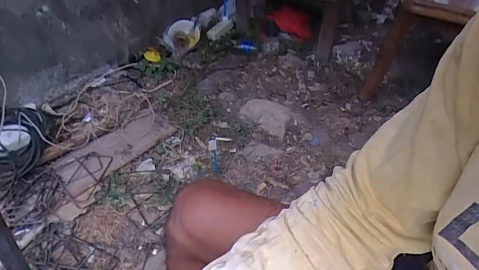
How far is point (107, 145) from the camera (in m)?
1.18
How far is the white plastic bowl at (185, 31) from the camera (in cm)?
168.4
